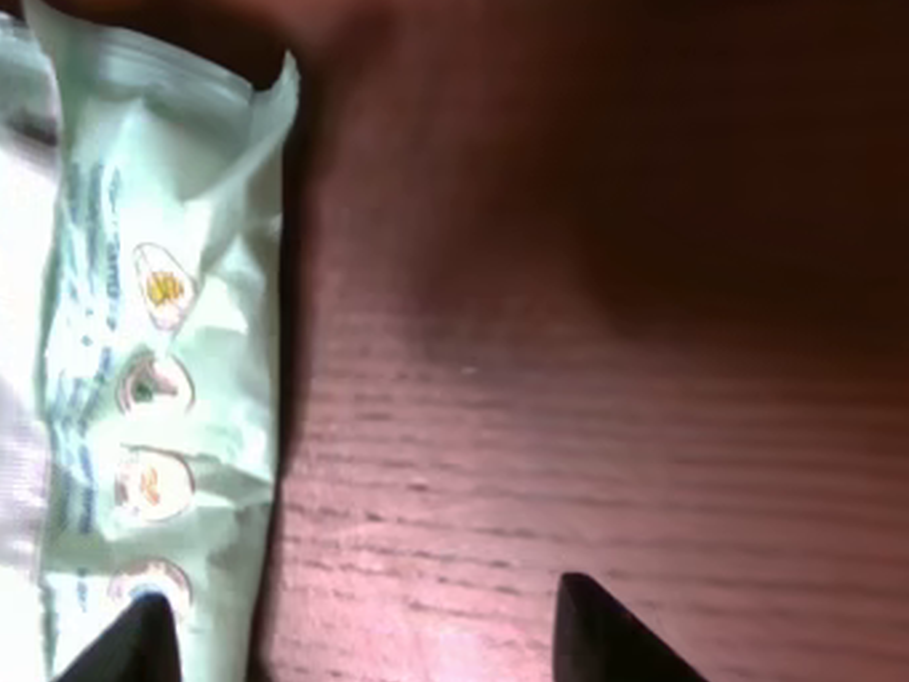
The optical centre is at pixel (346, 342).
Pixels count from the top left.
Q: How would the fingertips need to move, in m along the camera axes x right, y down, z forward, to reach the green glove pack? Give x, y, z.
A: [-0.040, -0.055, 0.025]
